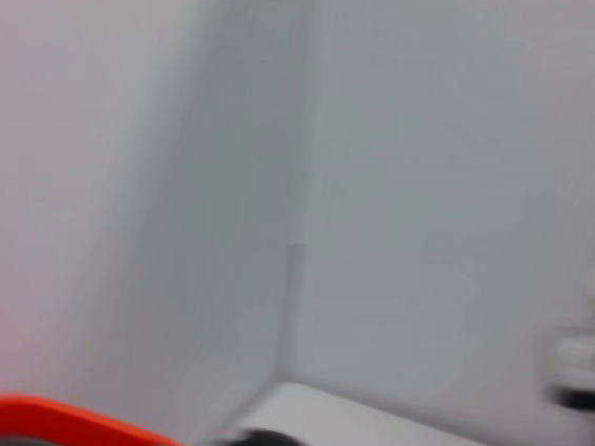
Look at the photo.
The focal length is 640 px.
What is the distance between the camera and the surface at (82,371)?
In camera coordinates, the surface at (82,371) has a depth of 459 mm.

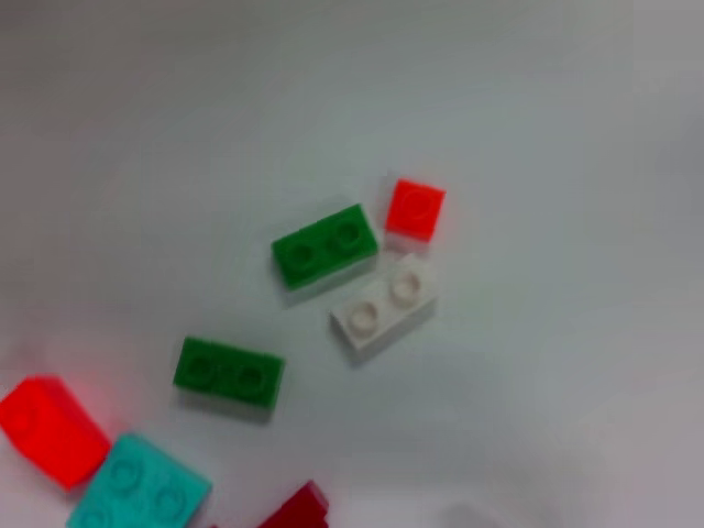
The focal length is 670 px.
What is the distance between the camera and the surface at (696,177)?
In camera coordinates, the surface at (696,177) has a depth of 216 mm.

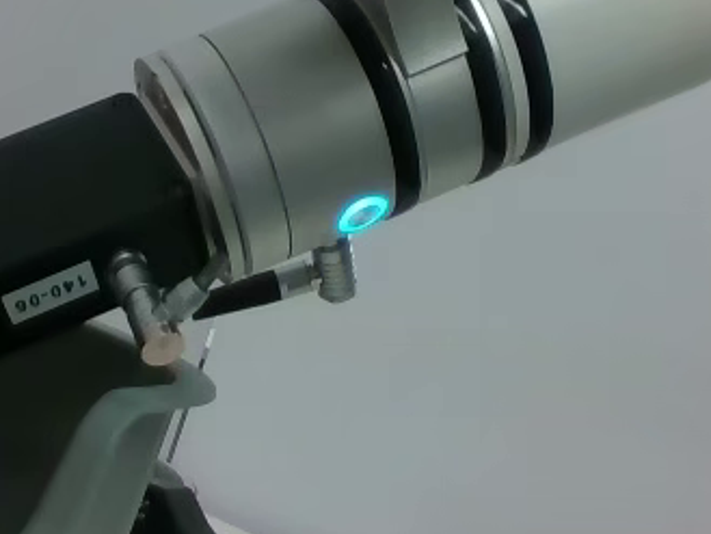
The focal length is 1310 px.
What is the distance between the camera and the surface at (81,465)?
In camera coordinates, the surface at (81,465) has a depth of 253 mm.

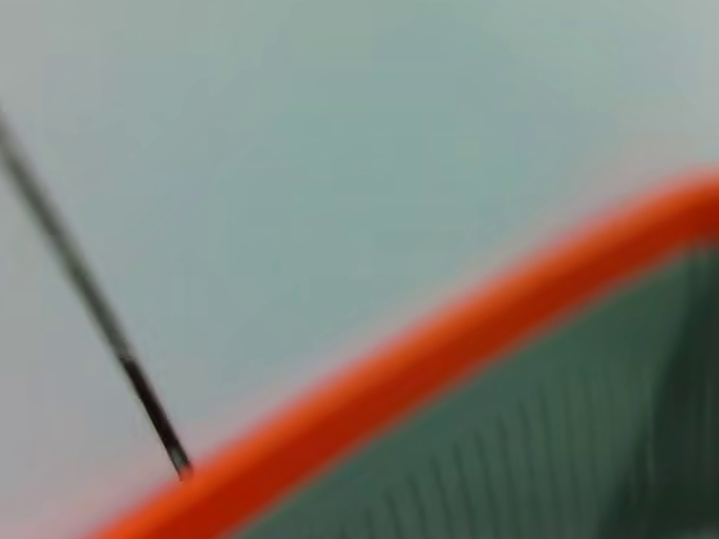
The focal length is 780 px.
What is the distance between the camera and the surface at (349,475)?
In camera coordinates, the surface at (349,475) has a depth of 261 mm.

